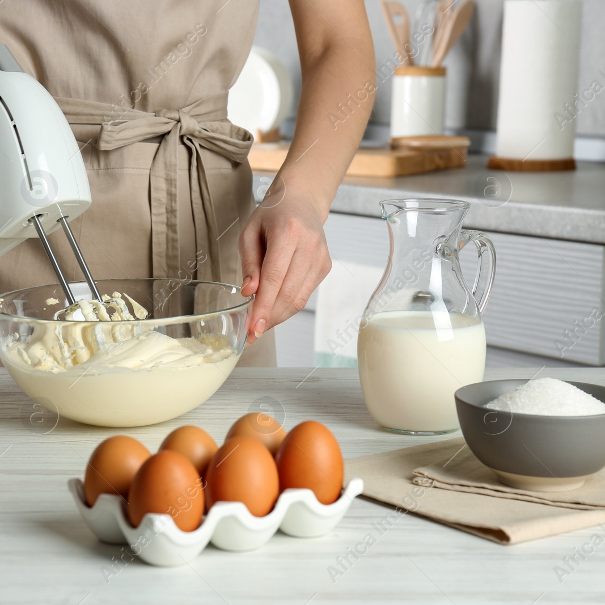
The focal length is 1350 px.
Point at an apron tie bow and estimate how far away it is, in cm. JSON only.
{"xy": [166, 168], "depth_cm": 127.5}
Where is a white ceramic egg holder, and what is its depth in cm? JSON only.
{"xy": [212, 527], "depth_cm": 78.1}
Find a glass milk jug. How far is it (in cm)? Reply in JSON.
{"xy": [423, 319], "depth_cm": 99.9}
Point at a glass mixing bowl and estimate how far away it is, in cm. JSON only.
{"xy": [121, 349], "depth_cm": 97.9}
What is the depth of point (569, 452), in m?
0.856
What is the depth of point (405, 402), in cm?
99.3
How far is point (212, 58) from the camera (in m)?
1.314
